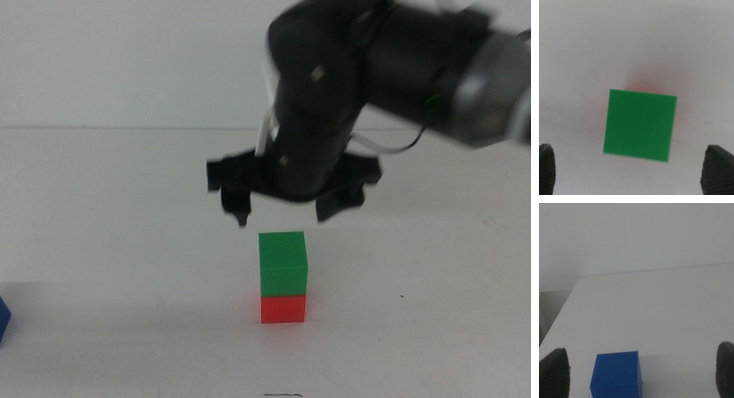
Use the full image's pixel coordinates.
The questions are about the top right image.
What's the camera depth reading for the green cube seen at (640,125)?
Around 182 millimetres
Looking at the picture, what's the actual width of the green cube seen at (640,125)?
Around 49 millimetres
